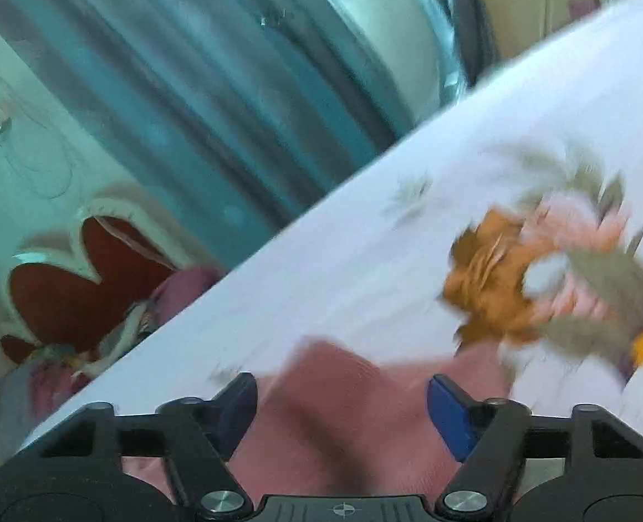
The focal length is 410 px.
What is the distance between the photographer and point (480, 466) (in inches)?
2.47

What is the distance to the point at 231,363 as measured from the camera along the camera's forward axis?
0.371 meters

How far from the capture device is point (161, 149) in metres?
1.183

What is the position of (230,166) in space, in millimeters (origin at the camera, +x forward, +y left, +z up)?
(1235, 283, 295)

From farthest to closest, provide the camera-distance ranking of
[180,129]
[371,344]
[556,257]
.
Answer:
[180,129] > [371,344] > [556,257]

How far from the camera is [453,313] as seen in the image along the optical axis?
244 mm

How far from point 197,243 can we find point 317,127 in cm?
60.1

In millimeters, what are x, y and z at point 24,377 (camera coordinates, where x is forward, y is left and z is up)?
(1402, 1309, -493)

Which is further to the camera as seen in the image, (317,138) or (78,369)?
(78,369)

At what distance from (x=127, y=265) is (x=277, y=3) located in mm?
1059

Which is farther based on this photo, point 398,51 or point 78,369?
point 78,369

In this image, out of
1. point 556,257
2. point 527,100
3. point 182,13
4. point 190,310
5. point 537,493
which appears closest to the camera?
point 537,493

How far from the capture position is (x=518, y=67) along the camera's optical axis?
1.213ft

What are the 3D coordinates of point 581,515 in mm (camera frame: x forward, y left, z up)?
(44, -39, -38)

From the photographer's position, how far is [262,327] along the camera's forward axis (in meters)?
0.375

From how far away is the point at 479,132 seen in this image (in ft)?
1.116

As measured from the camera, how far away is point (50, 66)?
0.999 metres

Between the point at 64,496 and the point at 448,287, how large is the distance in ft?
0.806

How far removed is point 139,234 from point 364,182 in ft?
3.911

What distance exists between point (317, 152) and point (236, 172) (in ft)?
0.853

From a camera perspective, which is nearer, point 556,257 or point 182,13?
point 556,257

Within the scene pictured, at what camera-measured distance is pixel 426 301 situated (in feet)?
0.868

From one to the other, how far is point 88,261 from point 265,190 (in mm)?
781
